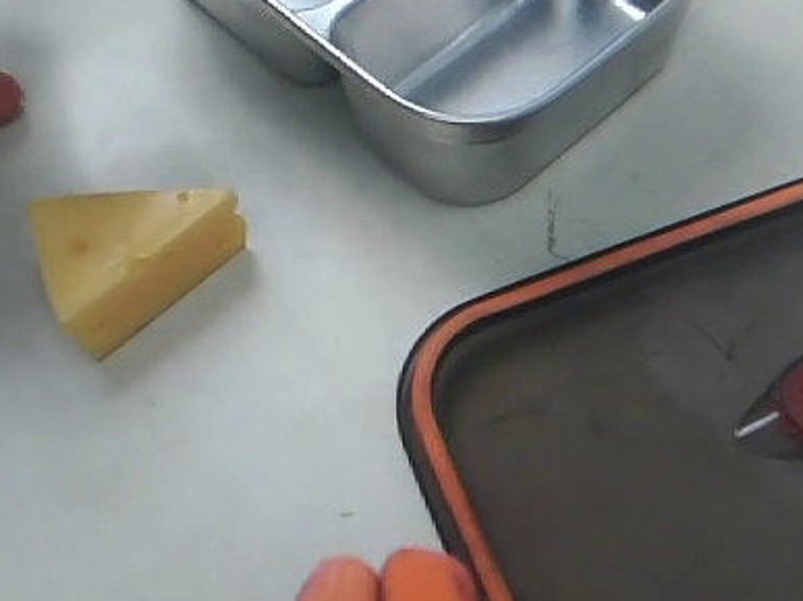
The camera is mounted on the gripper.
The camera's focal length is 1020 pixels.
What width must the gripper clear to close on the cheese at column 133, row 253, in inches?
2.4 in
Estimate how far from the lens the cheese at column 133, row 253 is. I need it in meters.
0.333 m
